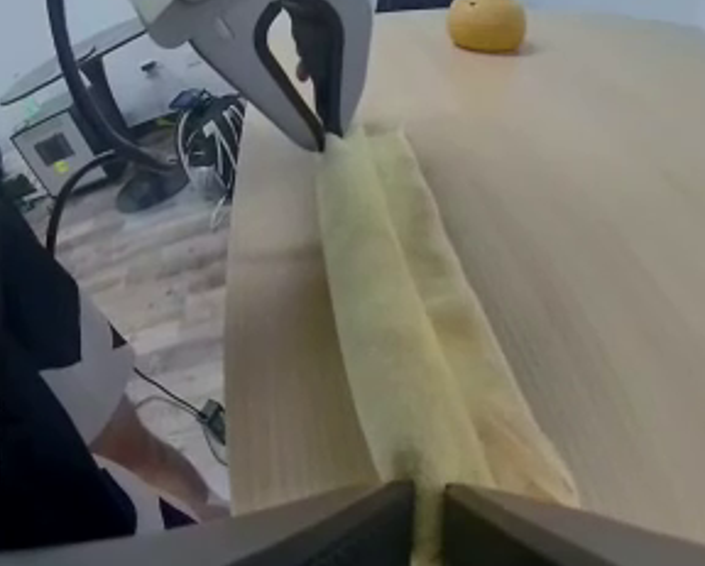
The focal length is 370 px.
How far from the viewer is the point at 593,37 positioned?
42.9cm

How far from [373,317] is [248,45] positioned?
15.6 centimetres

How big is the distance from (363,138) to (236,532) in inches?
8.71

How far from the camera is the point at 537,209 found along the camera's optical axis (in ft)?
0.677

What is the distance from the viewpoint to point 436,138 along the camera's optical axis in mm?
270

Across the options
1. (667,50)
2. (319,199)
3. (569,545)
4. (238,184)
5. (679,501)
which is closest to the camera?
(569,545)

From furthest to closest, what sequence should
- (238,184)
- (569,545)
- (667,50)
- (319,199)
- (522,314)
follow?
(667,50), (238,184), (319,199), (522,314), (569,545)

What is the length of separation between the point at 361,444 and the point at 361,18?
8.72 inches

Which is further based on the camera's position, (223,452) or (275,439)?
(223,452)

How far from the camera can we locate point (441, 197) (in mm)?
224

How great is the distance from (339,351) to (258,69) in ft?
0.509

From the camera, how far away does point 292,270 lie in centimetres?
20.4

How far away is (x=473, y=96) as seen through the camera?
31.2 centimetres

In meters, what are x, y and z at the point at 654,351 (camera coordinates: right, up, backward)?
(0.141, -0.032, -0.136)

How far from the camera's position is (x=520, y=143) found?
255mm

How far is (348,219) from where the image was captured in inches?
7.13

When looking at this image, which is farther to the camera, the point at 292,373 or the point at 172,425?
the point at 172,425

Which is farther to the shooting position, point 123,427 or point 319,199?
point 123,427

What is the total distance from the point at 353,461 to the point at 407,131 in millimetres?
245

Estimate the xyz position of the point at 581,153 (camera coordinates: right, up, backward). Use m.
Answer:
(0.170, 0.103, -0.239)

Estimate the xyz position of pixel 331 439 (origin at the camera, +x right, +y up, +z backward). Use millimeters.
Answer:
(-10, -63, -143)

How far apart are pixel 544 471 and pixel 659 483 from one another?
5.3 cm

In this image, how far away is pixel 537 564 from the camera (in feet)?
0.185
